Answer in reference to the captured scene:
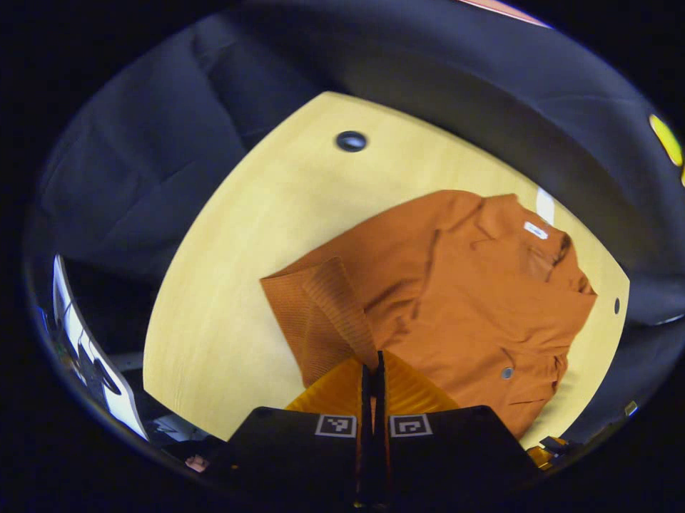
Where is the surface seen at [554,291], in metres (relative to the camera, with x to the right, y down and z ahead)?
(0.365, 0.068, 0.266)

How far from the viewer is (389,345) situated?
0.259 metres

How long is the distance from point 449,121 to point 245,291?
43.7 cm

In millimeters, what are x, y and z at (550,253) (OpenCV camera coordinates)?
(367, -10, 281)

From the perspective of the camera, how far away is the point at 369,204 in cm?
30.6

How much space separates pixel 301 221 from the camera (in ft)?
0.982

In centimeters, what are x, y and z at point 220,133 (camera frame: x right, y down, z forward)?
(-29.8, -32.2, 40.3)

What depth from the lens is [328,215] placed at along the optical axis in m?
0.301

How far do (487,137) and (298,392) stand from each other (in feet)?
1.738

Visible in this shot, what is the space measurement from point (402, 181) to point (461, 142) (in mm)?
173

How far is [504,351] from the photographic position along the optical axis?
248 millimetres

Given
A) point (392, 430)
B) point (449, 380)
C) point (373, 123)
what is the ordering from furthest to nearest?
point (373, 123), point (449, 380), point (392, 430)

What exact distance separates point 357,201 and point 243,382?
12.92 inches

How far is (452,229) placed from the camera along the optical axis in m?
0.293

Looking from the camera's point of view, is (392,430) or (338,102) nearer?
(392,430)

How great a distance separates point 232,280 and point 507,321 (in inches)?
15.61

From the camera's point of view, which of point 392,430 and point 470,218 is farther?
point 470,218

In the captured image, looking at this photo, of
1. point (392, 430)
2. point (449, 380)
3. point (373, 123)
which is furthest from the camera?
point (373, 123)

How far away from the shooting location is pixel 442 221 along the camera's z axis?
295 millimetres

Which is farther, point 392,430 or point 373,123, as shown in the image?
point 373,123

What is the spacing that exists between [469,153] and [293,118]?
13.09 inches

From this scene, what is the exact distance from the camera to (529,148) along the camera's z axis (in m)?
0.232

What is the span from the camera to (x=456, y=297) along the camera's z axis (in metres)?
0.272
